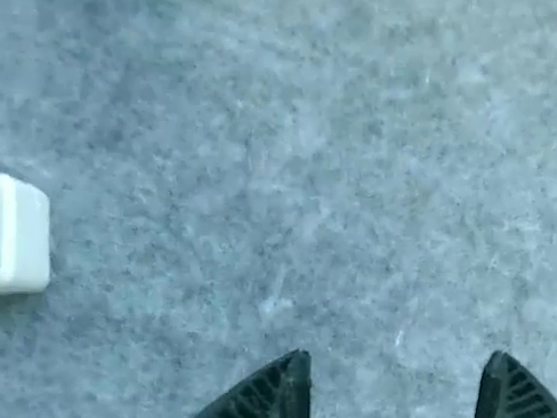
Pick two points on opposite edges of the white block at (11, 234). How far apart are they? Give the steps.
Physical span ~ 3.0 cm
Opposite edges: (11, 176), (11, 292)
Apparent span = 292 - 176 = 116 px
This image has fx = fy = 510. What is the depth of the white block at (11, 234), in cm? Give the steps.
Depth = focal length * physical span / apparent span = 510 * 3.0 / 116 = 13.2 cm
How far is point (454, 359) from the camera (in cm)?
14.6
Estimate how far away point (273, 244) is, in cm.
14.9
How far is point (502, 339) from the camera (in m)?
0.147
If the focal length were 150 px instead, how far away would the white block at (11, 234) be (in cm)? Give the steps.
Depth = focal length * physical span / apparent span = 150 * 3.0 / 116 = 3.9 cm
